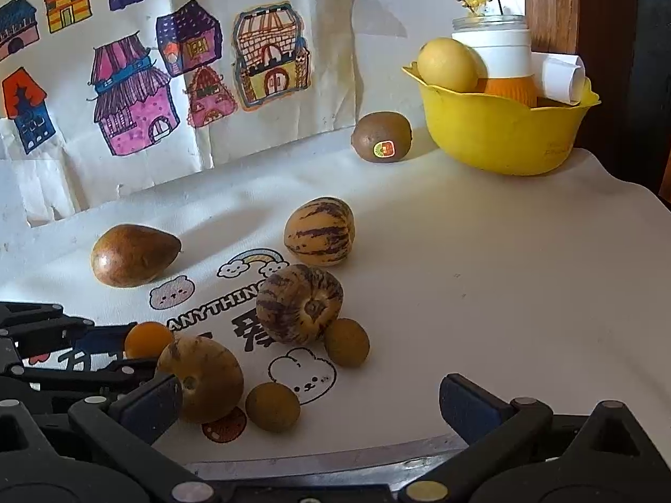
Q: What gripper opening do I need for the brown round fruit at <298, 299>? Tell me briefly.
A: That'd be about 4.5 cm.
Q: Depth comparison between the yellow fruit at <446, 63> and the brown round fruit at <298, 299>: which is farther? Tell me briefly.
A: The yellow fruit is the more distant one.
